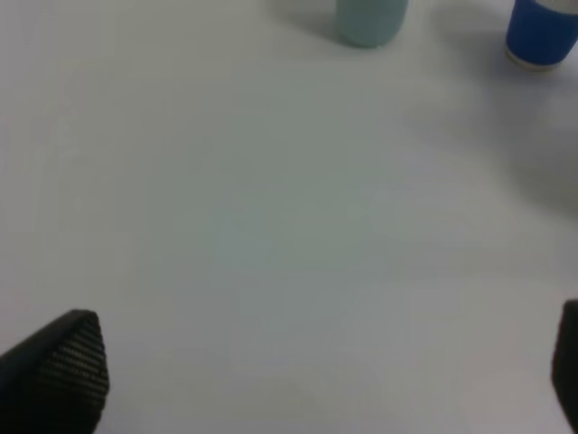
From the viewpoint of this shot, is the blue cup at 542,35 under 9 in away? No
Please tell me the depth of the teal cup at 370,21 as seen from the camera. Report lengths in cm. It's roughly 43.9 cm from the lens.
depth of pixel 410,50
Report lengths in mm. The depth is 472 mm.
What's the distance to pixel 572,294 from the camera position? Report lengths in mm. Pixel 572,294 sits about 323 mm away.
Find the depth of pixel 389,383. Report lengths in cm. Approximately 28.8 cm.
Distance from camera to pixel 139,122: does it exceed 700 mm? No
